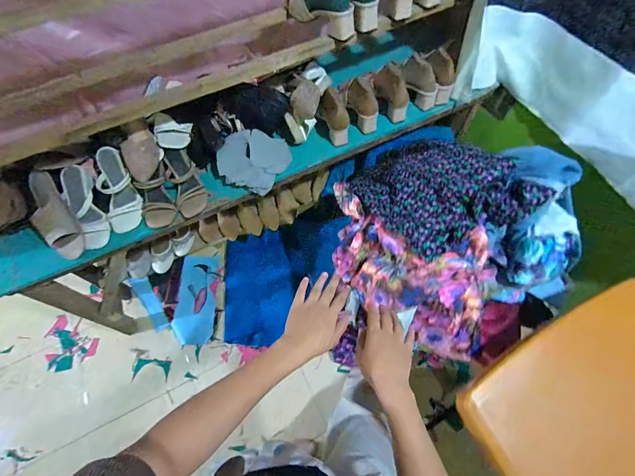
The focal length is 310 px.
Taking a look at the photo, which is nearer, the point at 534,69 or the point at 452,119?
the point at 534,69

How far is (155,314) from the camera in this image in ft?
4.303

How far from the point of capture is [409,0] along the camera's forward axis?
717 millimetres

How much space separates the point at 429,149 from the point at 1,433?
69.35 inches

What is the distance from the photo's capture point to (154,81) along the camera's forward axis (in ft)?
2.898

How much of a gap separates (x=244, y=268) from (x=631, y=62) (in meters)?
1.355

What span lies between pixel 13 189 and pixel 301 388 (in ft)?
3.544

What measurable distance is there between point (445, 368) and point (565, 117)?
2.928ft

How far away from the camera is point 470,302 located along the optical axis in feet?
2.026

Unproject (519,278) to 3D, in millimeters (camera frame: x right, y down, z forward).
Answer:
(431, 86, 653)

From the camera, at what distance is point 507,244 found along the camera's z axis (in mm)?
682

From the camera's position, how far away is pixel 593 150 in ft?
2.767

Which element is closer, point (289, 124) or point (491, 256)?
point (491, 256)

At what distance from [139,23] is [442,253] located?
0.927m

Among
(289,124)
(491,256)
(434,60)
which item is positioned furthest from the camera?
(434,60)

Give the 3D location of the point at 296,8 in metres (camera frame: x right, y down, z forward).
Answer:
(-0.052, -0.566, 0.756)

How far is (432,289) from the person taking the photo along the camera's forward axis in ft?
2.119

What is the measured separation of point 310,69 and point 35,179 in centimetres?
79.3

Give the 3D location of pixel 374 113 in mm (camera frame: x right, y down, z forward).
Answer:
(166, -359, 883)

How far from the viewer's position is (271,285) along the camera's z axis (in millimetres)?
1295

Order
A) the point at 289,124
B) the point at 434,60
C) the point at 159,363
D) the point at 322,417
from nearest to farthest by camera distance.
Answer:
the point at 289,124
the point at 434,60
the point at 322,417
the point at 159,363

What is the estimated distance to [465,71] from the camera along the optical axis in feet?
2.843

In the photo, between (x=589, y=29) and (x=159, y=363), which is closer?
(x=589, y=29)
